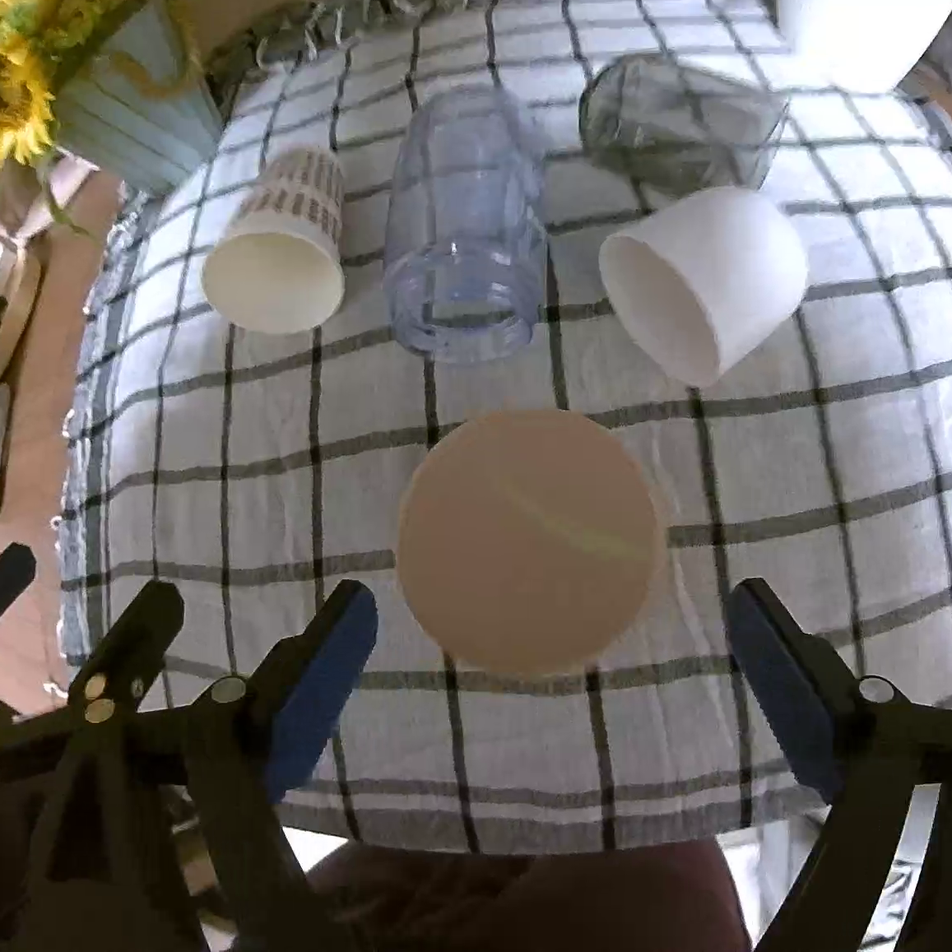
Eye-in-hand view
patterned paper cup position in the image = [280, 253]
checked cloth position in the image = [871, 476]
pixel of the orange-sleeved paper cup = not found
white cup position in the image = [707, 286]
